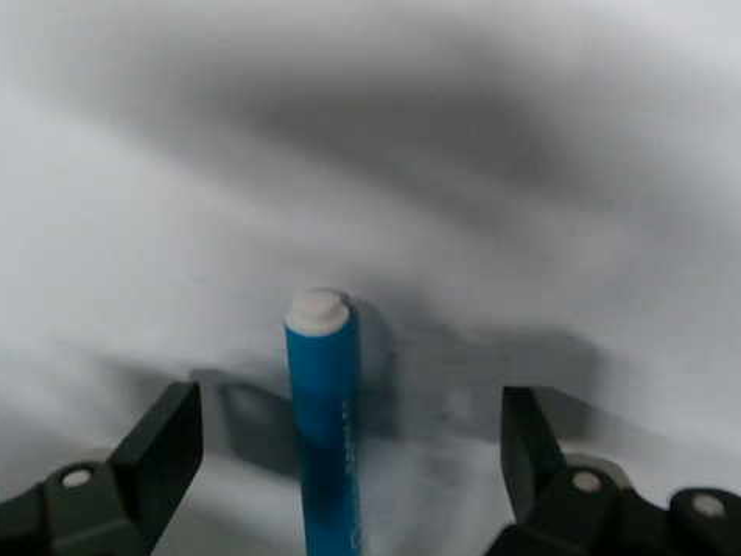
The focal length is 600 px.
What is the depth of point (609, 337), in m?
0.15
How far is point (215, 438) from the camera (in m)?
0.16
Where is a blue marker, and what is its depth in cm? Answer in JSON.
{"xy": [323, 438], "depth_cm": 14.6}
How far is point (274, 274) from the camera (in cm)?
15.0
